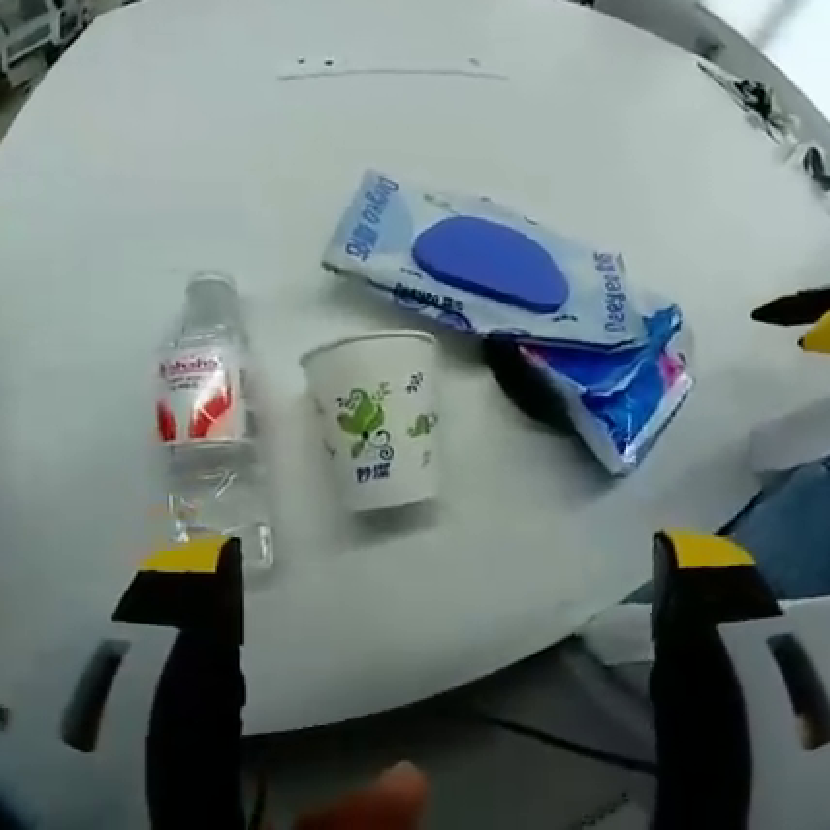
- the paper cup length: 8 cm.
